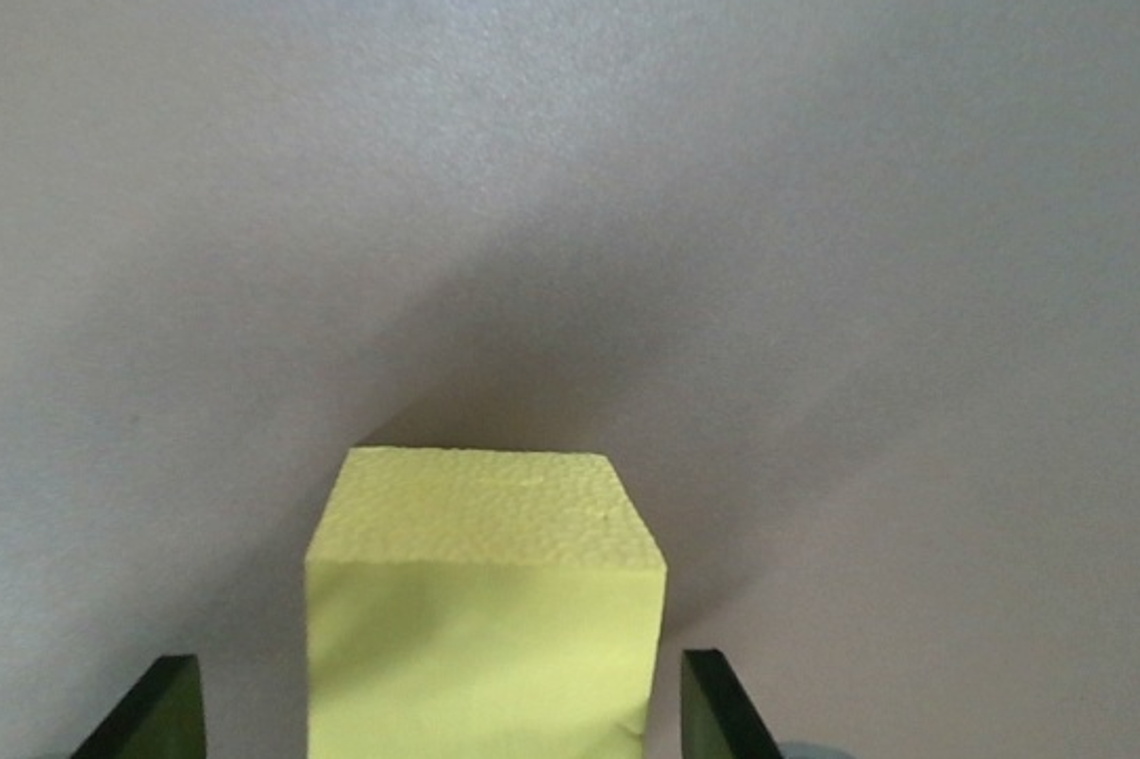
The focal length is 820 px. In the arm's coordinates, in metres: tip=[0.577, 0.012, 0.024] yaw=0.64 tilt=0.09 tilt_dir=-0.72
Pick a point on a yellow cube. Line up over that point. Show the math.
Yellow cube: at (482, 682)
Where the gripper would land: (443, 663)
Error right in the picture ~ 0.008 m
Error up in the picture ~ 0.017 m (as if seen from straight overhead; perspective puts the point's pixel below the landing spot)
Picture right, in the arm's axes = (cos(yaw), sin(yaw)) = (cos(0.64), sin(0.64)) = (0.802, 0.597)
Picture up, in the arm's axes = (-sin(yaw), cos(yaw)) = (-0.597, 0.802)
Move = error right * picture right + error up * picture up = 0.008 * (0.802, 0.597) + 0.017 * (-0.597, 0.802) = (-0.004, 0.018) m
Target = tip + move = (0.577, 0.012) + (-0.004, 0.018) = (0.573, 0.030) m
Distance to move = sqrt((-0.004)**2 + 0.018**2) = 0.018 m
Lined up before the move (within 0.02 m)? 0.018 < 0.02, so yes
